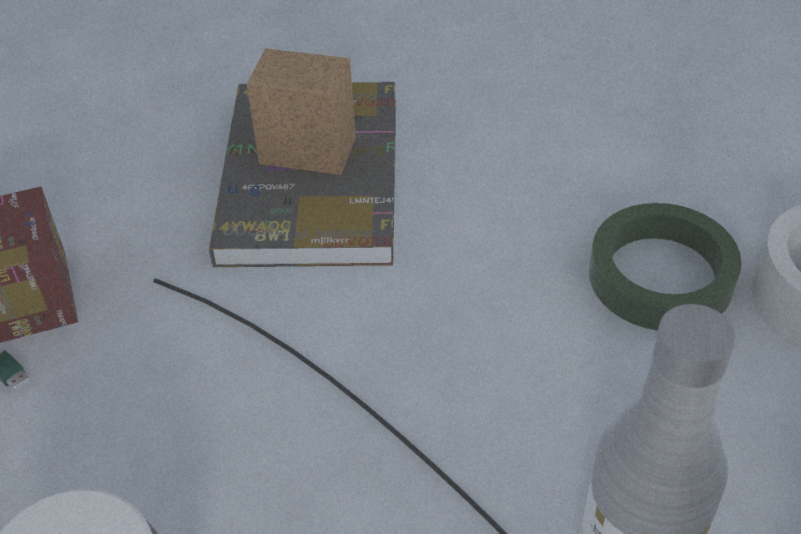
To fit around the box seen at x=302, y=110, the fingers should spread eight centimetres.
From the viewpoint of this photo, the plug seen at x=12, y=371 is seventy-one centimetres away.
